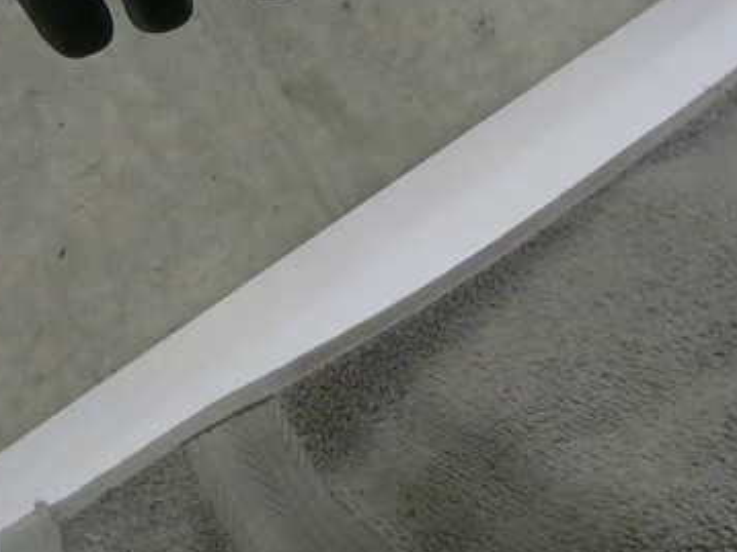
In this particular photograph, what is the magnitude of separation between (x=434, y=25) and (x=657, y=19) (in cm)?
22.7

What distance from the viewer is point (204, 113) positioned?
25.68 inches

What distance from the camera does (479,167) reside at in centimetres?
61.8

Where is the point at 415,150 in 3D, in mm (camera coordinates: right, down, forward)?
(43, -114, 729)

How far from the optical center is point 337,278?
553mm

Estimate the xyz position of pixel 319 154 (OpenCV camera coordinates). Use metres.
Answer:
(-0.042, -0.104, 0.694)

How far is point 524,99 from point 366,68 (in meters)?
0.154

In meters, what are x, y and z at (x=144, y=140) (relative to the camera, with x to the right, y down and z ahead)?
(-0.175, -0.106, 0.635)

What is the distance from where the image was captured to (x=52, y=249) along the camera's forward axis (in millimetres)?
617

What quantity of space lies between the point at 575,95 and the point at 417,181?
0.153 meters

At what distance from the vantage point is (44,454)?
0.552 meters

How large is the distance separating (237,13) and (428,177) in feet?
0.673

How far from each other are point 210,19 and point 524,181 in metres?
0.295

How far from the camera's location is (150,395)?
1.793ft

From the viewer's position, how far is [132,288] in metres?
0.643

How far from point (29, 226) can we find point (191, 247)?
4.78 inches

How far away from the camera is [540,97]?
721mm

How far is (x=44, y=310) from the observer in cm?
61.9
